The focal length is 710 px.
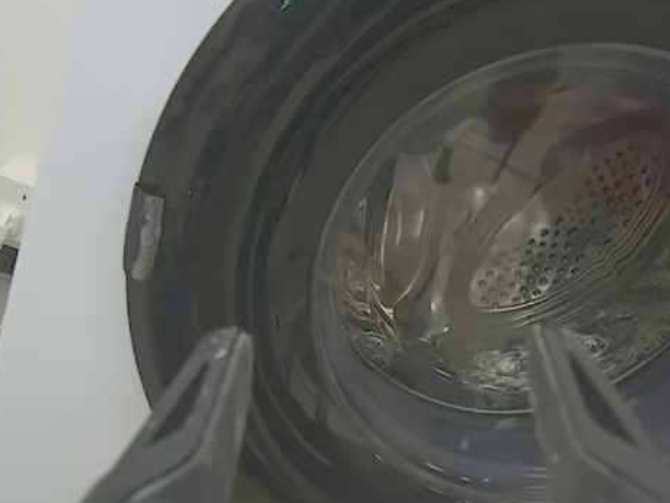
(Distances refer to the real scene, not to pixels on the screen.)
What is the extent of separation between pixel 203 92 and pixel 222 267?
3.71 inches

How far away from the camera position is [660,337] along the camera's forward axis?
1.544 feet

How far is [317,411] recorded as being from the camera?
17.55 inches

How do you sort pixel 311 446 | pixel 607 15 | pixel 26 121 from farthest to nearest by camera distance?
pixel 26 121 > pixel 311 446 > pixel 607 15

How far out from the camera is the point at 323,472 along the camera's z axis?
449 millimetres

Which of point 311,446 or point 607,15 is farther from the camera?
point 311,446

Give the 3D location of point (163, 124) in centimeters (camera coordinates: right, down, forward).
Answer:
(-8.2, -6.1, 35.8)

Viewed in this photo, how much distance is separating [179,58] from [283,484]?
259 millimetres

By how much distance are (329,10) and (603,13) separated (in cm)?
13.5

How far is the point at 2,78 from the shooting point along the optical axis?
971 mm

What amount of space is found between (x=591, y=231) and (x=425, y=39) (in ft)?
0.592

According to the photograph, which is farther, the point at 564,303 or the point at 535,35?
the point at 564,303

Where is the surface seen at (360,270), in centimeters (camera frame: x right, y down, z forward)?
(1.7, 1.2, 44.6)

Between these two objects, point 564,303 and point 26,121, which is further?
point 26,121

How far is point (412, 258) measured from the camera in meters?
0.460

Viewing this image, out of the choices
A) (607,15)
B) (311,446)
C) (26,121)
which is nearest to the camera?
(607,15)

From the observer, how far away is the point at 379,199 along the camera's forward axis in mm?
423

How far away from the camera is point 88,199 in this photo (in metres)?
0.399

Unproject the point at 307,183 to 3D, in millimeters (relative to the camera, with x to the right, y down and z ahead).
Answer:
(-14, -36, 387)

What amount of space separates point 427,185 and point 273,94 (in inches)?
4.75

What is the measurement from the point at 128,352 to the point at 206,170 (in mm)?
138

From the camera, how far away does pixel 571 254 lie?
456 millimetres

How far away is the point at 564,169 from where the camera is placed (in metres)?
0.429
